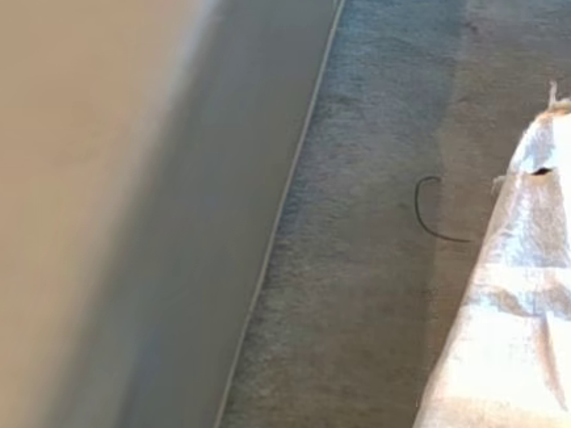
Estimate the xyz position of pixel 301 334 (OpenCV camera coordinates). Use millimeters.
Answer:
(19, 120, 878)

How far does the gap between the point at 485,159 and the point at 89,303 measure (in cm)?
67.0

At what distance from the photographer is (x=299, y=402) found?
2.723ft

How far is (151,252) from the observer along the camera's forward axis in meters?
0.454

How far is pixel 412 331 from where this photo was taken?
85.6 centimetres

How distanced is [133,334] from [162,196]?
0.071m

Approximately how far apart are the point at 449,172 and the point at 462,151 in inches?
1.44

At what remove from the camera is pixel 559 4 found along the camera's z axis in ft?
3.731

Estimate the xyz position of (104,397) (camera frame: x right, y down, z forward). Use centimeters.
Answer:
(-7.6, 8.1, 41.0)

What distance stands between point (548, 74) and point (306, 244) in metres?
0.393

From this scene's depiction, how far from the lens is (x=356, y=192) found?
3.222 feet

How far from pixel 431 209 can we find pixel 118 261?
0.580 m

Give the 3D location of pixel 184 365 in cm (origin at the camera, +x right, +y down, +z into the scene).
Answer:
(-5.4, 8.7, 52.5)

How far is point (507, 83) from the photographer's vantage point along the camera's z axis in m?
1.055

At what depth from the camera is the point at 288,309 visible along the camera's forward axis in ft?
2.948

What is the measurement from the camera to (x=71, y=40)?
0.502 metres

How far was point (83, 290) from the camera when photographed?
15.66 inches
